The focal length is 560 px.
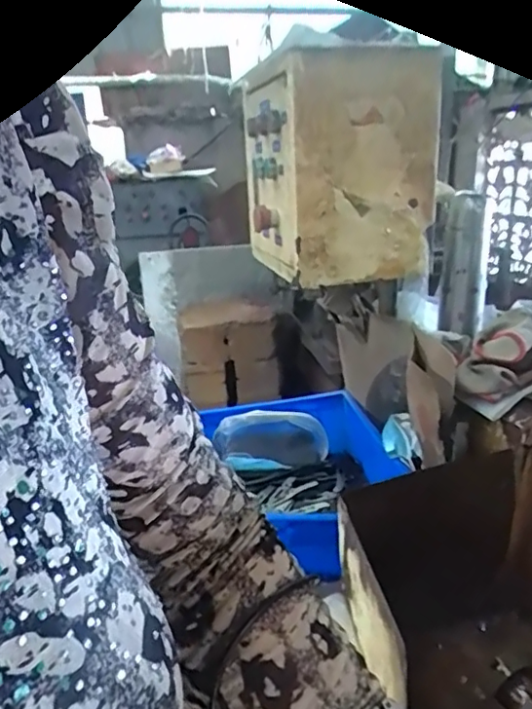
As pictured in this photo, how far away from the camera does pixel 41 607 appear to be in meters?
0.151

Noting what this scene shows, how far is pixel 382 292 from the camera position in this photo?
3.157 ft

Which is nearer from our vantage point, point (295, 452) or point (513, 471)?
point (513, 471)

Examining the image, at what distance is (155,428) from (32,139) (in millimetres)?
125

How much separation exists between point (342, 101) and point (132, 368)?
0.550 m

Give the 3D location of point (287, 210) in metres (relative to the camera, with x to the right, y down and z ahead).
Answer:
(0.030, -0.196, 0.766)

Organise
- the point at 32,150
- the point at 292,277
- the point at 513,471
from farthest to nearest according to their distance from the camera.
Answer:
the point at 292,277, the point at 513,471, the point at 32,150

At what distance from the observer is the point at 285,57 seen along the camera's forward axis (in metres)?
0.693

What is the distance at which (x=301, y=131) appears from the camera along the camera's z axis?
0.691 meters

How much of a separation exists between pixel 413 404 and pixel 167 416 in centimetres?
55.2

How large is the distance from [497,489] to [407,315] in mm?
333

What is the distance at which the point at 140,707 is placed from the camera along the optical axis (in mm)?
163

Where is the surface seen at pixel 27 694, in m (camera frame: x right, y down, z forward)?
(-0.059, 0.085, 0.139)

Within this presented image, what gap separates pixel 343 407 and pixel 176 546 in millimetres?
820

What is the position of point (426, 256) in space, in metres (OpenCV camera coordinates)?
(0.230, -0.141, 0.805)

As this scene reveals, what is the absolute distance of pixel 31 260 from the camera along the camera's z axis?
7.42 inches

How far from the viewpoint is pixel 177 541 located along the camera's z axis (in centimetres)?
27.2

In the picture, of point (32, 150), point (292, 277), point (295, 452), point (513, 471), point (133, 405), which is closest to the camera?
point (32, 150)

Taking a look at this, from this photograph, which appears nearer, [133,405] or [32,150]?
[32,150]

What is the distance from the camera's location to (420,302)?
890 millimetres

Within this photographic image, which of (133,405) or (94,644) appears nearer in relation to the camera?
(94,644)

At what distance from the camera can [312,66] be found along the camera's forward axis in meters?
0.653

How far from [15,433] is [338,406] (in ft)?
3.111
